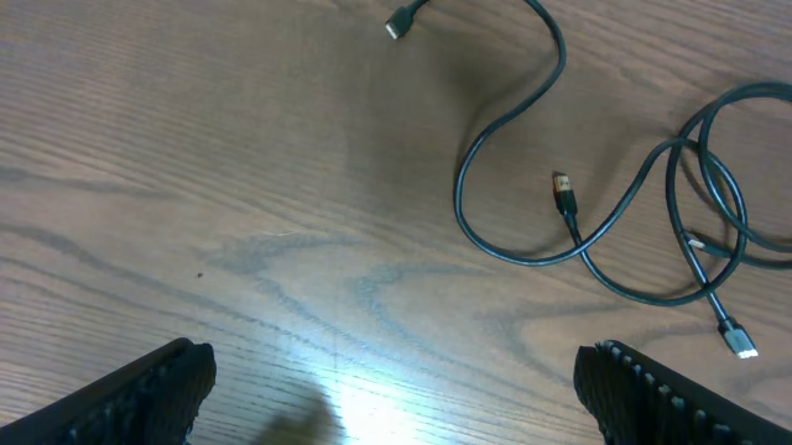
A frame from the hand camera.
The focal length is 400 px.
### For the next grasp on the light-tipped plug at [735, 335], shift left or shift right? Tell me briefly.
My answer: right.

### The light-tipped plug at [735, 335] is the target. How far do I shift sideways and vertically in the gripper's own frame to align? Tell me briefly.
Go 26.6 cm to the right and 14.5 cm down.

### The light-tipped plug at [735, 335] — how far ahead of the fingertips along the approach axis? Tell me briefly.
17.2 cm in the pointing direction.

